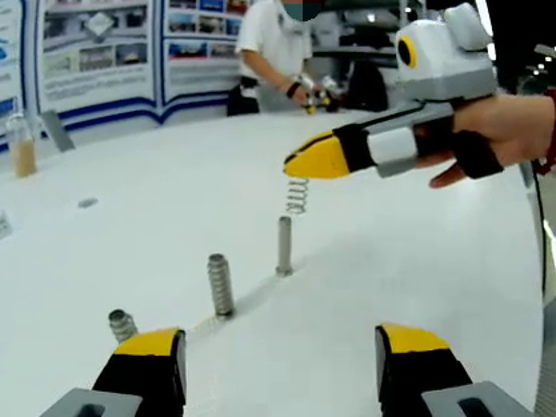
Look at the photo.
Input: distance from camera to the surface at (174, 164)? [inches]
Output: Approx. 23.2 in.
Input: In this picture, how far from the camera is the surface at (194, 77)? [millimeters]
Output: Approx. 2186 mm.
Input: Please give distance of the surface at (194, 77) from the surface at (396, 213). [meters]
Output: Approx. 2.310 m.
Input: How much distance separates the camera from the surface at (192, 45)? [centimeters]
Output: Approx. 204.7 cm.
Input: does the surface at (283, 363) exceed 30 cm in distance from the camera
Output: Nope.
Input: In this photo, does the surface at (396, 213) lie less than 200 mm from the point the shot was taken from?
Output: Nope.
